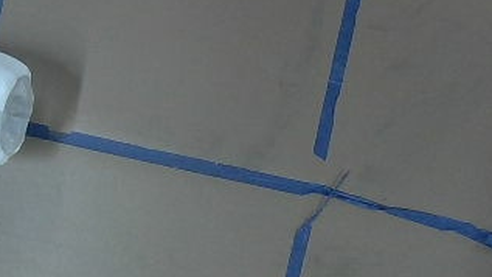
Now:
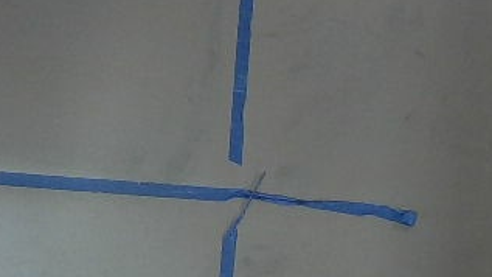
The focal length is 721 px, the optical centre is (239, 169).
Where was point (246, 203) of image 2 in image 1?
[324, 200]
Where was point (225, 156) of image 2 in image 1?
[310, 148]
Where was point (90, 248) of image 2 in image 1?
[158, 224]
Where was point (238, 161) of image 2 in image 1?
[322, 155]
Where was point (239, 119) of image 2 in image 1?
[330, 112]
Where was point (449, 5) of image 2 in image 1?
out of view
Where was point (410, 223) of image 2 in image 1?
out of view
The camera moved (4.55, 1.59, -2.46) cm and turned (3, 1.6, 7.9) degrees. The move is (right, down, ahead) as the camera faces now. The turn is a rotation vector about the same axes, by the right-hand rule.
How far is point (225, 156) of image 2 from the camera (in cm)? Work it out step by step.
Same point in image 1: (310, 148)
Lens distortion: small
Corrected for the turn = (310, 148) rotated by (-3, -1.6, -7.9) degrees = (289, 177)
Disparity in x = 289 - 225 = 64 px
Pixels from centre = 289 - 239 = 50 px
Depth = (focal length * move right - pixels from centre * move ahead) / disparity = (721 * 4.55 - 50 * (-2.46)) / 64 = (3280.55 - (-123)) / 64 = 3403.55 / 64 = 53.2 cm
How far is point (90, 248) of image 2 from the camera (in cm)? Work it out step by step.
Same point in image 1: (158, 224)
Lens distortion: small
Corrected for the turn = (158, 224) rotated by (-3, -1.6, -7.9) degrees = (148, 274)
Disparity in x = 148 - 90 = 58 px
Pixels from centre = 148 - 239 = -91 px
Depth = (focal length * move right - pixels from centre * move ahead) / disparity = (721 * 4.55 - (-91) * (-2.46)) / 58 = (3280.55 - 223.86) / 58 = 3056.69 / 58 = 52.7 cm
